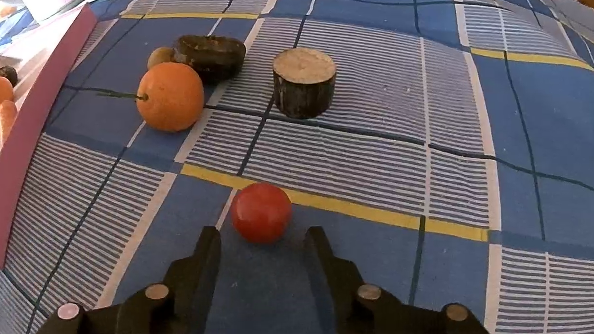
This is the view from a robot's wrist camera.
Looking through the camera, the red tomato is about 0.11 m away.
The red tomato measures 0.02 m across.
